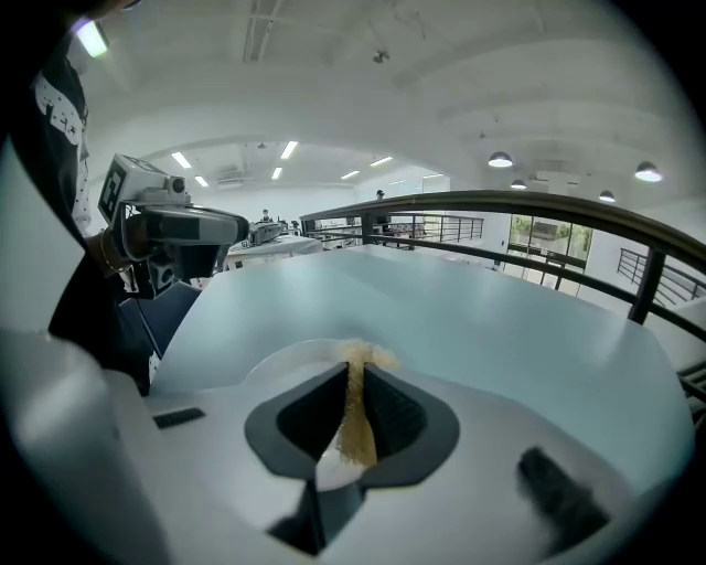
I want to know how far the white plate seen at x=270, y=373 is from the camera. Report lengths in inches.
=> ~6.0 in.
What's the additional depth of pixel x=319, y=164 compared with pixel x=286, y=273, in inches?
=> ~185.8 in.
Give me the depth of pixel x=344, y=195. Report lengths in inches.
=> ~250.2 in.
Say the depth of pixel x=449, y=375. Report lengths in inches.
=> ~6.0 in.
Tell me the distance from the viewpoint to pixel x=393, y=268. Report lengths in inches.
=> ~20.1 in.
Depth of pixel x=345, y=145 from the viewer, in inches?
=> ~89.9 in.
